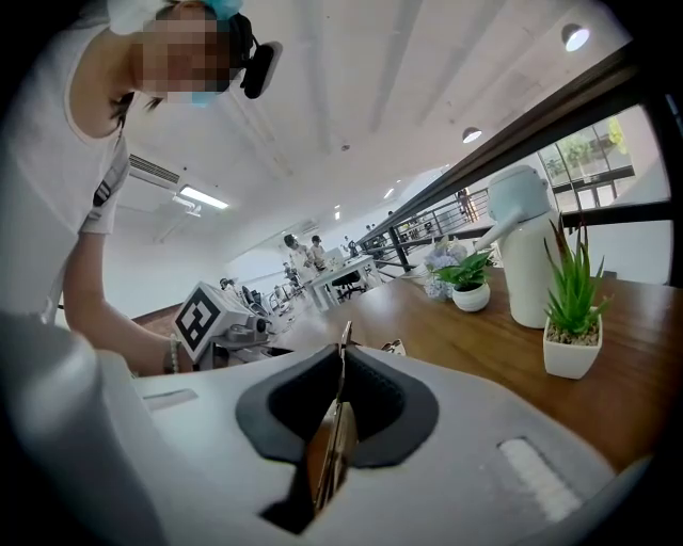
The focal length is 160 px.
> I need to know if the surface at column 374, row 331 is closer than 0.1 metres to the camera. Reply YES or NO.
NO
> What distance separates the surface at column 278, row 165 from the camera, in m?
3.078 metres
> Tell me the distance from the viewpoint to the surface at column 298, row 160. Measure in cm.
335.8 centimetres
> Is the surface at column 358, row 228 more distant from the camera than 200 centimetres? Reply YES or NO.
YES
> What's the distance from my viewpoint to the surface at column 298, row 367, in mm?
75 millimetres
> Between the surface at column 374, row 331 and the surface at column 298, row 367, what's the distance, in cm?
29.1 centimetres
